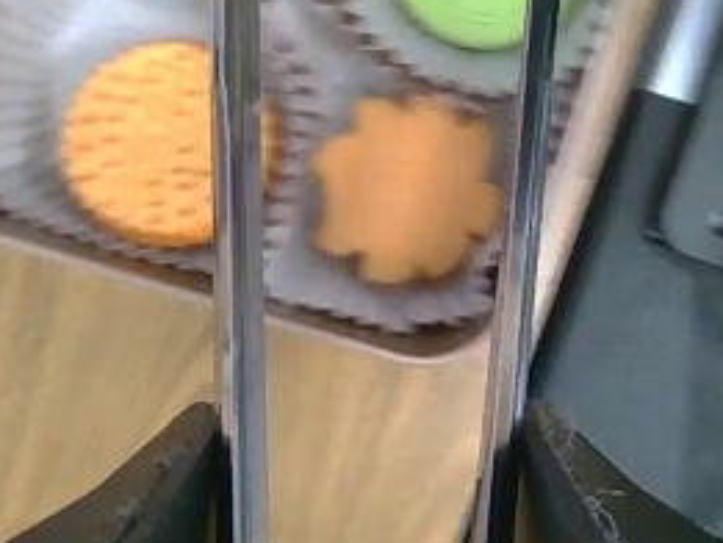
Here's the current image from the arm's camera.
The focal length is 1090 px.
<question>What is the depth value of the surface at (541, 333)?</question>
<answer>Approximately 26.9 centimeters.</answer>
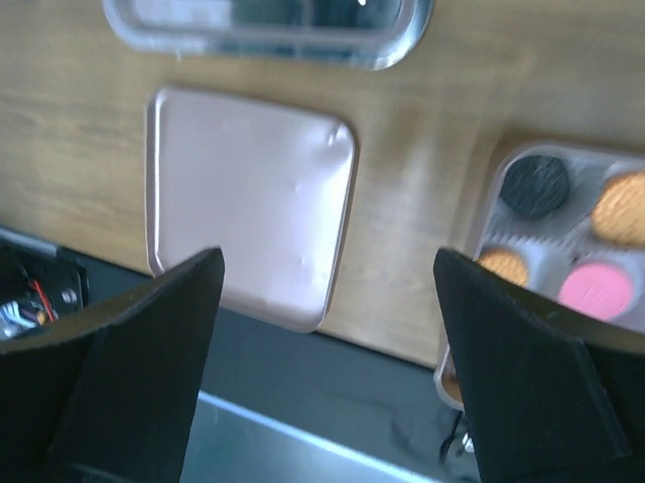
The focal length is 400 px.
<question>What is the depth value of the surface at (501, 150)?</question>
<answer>Approximately 27.0 centimeters.</answer>
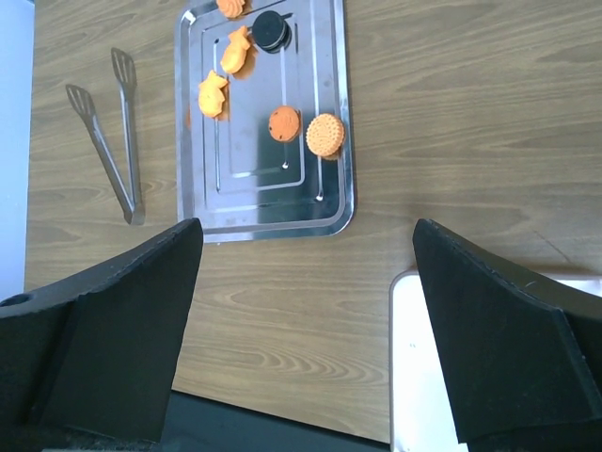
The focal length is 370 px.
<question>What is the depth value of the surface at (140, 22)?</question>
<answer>Approximately 66.2 centimeters.</answer>
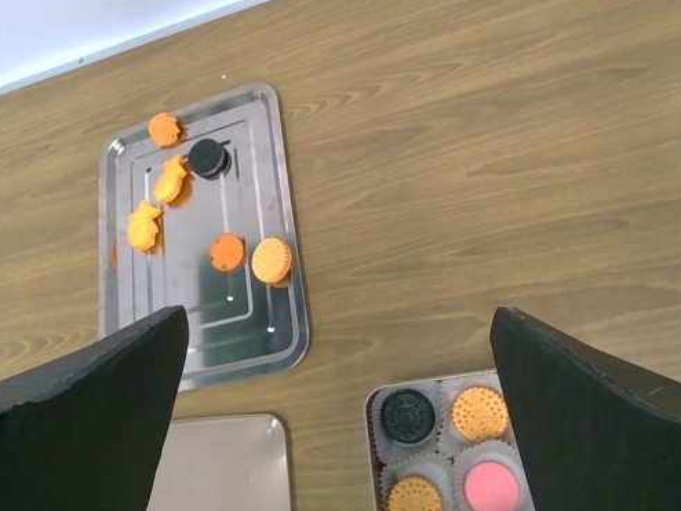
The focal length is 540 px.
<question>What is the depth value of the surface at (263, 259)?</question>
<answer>Approximately 57.9 centimeters.</answer>
